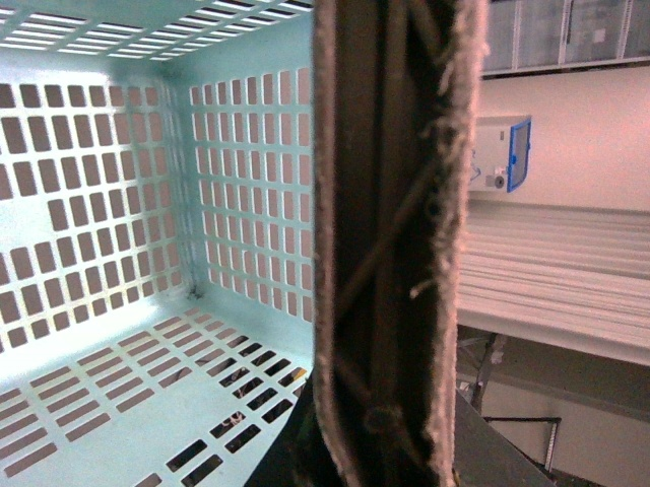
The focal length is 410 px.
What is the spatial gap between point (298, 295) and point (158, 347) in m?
0.118

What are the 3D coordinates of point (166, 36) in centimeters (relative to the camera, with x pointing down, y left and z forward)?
(-12.6, 9.4, 23.9)

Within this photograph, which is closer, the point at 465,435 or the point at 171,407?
the point at 465,435

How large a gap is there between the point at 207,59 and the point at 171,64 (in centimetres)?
3.6

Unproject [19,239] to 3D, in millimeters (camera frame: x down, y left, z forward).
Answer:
(-6, 199, 262)

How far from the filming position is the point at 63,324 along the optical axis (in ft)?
0.956

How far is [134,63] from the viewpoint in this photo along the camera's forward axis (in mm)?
288

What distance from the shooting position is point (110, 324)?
31.7 cm

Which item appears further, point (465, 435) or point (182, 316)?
point (182, 316)

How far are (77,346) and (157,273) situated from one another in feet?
0.263

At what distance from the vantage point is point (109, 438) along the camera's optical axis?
24.4 cm

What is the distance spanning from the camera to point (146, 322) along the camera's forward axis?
1.108 feet

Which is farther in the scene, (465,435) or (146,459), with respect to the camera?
(146,459)

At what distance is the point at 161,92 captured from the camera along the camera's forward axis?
1.022 feet

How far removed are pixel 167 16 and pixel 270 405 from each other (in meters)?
0.238

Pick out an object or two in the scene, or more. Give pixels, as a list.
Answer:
- dark strip (391,245)

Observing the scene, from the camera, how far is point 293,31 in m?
0.237

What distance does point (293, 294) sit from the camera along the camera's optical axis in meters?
0.309
